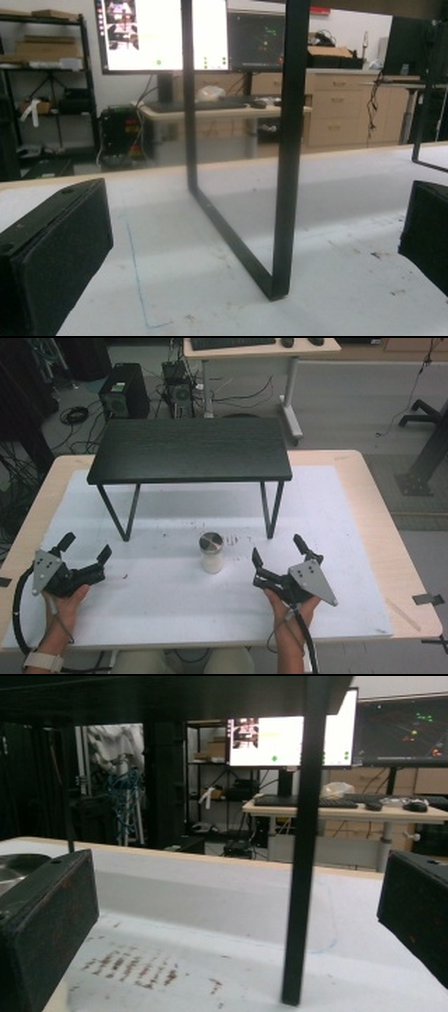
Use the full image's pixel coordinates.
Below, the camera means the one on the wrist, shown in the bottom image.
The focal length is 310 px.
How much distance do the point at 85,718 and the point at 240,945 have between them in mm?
309

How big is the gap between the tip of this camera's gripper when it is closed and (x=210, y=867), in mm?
346

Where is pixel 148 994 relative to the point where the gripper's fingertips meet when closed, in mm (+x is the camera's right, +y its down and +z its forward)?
(-55, 96, 90)

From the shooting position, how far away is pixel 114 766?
8.043 ft

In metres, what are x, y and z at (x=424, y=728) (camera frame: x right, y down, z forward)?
(0.882, -0.509, 1.373)

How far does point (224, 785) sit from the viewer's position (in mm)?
3315

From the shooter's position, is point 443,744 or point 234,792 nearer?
point 443,744

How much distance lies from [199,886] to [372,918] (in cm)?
19.4

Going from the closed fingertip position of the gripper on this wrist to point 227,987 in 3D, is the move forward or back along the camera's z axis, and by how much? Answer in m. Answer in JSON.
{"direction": "forward", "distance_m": 0.100}

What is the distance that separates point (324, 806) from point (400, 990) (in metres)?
1.14

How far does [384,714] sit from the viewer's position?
1.42 meters

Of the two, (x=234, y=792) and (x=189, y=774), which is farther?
(x=189, y=774)

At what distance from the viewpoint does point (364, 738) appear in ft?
4.78

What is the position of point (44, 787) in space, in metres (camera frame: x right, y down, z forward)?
(-0.775, -0.244, 1.264)

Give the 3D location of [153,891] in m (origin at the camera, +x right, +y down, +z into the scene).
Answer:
(-0.087, 0.057, 0.368)

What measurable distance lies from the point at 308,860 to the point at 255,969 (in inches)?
4.27

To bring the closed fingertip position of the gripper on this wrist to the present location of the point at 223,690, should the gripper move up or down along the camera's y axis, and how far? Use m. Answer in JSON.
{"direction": "up", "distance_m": 0.122}

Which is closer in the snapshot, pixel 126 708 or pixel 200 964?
pixel 200 964

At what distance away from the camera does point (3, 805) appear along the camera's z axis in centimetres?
175.8

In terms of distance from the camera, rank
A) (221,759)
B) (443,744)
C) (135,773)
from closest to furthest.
(443,744), (135,773), (221,759)

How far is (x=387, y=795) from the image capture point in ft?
4.76

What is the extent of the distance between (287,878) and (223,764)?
271.4 cm

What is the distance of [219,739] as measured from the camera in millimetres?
3060

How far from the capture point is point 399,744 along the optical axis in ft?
4.63

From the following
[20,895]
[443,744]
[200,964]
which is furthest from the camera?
[443,744]

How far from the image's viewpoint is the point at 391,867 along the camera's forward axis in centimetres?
9.4

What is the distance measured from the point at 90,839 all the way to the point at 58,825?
606 millimetres
